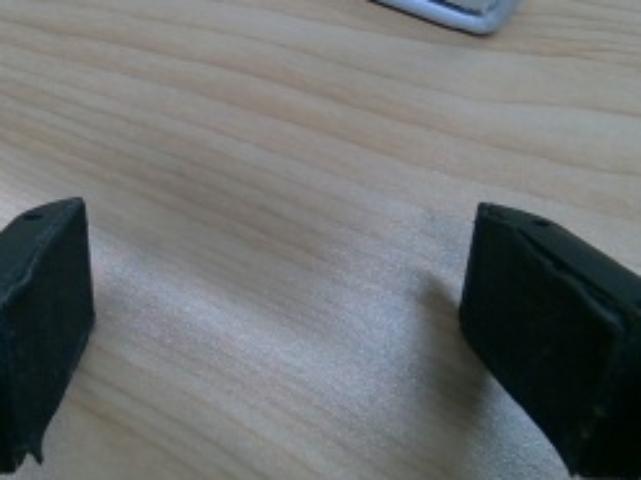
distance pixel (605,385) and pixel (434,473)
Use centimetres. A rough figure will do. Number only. 4
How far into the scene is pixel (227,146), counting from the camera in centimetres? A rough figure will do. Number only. 12
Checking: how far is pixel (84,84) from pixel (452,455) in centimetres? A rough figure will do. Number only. 11
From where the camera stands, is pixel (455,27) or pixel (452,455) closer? pixel (452,455)
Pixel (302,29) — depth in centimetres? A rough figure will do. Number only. 14
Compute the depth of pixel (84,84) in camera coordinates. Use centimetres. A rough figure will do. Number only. 12
